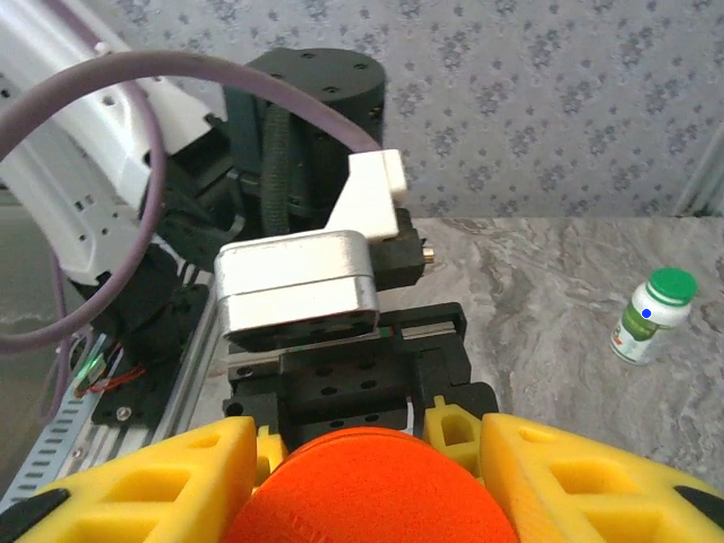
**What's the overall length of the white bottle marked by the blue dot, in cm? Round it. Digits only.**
11

